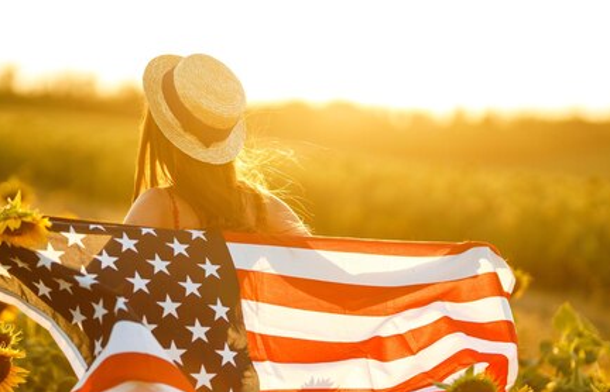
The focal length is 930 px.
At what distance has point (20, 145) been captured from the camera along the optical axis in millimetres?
19954

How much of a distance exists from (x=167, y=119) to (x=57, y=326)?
0.97 meters

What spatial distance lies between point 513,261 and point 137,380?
1083cm

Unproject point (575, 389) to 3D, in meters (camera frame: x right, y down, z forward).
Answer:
(1.05, 0.76, 3.66)

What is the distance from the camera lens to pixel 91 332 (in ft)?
9.58

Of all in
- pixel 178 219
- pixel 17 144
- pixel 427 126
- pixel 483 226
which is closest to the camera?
pixel 178 219

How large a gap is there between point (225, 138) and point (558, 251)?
366 inches

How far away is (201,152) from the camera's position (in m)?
3.57

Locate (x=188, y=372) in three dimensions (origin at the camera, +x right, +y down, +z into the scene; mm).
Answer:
(-396, 602, 3130)

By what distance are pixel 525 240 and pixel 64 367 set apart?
9.60 metres

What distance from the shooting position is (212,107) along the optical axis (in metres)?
3.52

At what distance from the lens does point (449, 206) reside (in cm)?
1396

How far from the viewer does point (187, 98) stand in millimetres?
3530

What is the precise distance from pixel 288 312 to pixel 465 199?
10.9 m

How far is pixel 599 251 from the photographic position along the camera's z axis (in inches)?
470

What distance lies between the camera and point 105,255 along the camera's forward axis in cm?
318

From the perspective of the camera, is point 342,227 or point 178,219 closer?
point 178,219

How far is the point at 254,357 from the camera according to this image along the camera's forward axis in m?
3.37

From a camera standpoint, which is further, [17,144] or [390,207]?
[17,144]

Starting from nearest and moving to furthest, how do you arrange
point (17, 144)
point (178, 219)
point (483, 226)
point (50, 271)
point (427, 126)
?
point (50, 271), point (178, 219), point (483, 226), point (17, 144), point (427, 126)

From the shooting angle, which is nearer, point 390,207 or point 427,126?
point 390,207

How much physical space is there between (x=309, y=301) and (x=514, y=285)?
1.16 metres

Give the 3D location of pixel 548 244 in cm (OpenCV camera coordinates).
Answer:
(323, 65, 1249)
